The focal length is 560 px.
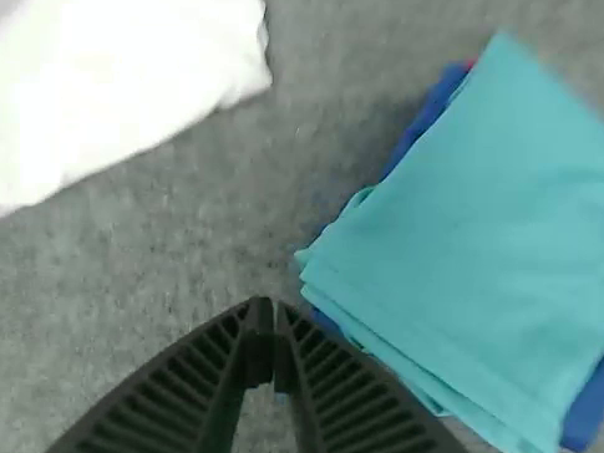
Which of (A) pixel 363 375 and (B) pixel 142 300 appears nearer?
(A) pixel 363 375

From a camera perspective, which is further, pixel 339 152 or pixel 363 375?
pixel 339 152

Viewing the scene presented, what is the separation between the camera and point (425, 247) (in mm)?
247

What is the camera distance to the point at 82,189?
291 millimetres

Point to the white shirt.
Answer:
(89,87)

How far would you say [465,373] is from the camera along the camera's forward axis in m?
0.233

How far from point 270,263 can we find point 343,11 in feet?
0.507

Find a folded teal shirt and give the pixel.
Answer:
[511,237]

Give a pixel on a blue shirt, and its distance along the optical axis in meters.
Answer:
(595, 400), 0.242 meters

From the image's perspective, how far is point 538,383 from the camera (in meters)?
0.235

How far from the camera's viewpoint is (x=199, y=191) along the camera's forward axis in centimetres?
29.9

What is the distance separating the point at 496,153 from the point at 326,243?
8.9cm

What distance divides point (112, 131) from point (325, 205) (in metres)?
0.120

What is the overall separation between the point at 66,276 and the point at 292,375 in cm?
20.3

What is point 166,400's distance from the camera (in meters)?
0.096

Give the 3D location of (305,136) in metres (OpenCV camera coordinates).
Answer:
(0.002, -0.050, 0.313)

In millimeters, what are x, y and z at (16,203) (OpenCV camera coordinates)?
(-143, -12, 285)

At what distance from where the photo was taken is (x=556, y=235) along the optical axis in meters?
0.254

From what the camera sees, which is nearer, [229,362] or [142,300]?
[229,362]

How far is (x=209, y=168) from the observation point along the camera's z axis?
0.302m
